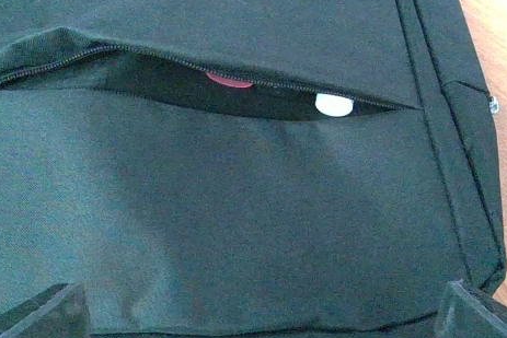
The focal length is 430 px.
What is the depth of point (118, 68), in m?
0.21
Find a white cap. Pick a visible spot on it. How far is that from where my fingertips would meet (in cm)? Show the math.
Where the fingertips would meet: at (262, 308), depth: about 9.5 cm
White cap: at (334, 103), depth: about 22.0 cm
Ahead = object depth - fingertip depth = 22.0 - 9.5 = 12.5 cm
Right of the fingertips: about 3.8 cm
Down from the fingertips: about -6.1 cm
Straight-line distance = sqrt(ahead^2 + right^2 + down^2) = sqrt(12.5^2 + 3.8^2 + (-6.1)^2) = 14.4 cm
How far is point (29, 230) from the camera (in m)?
0.18
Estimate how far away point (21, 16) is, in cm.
21.3
